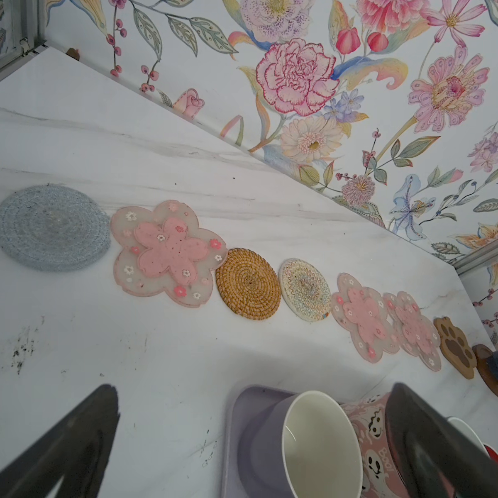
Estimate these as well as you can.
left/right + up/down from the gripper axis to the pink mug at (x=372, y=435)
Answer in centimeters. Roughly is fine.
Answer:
right 11cm; down 17cm
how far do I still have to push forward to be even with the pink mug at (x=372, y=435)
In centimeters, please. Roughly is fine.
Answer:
9cm
